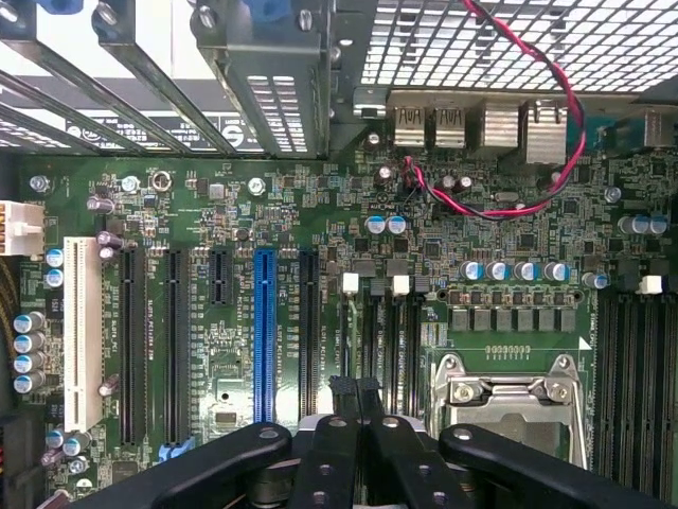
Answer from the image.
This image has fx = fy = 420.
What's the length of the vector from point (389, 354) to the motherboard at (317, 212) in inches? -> Just about 3.0 inches.
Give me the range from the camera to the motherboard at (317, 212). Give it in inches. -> 7.7 inches, roughly.
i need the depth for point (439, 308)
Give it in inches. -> It's roughly 7.8 inches from the lens.
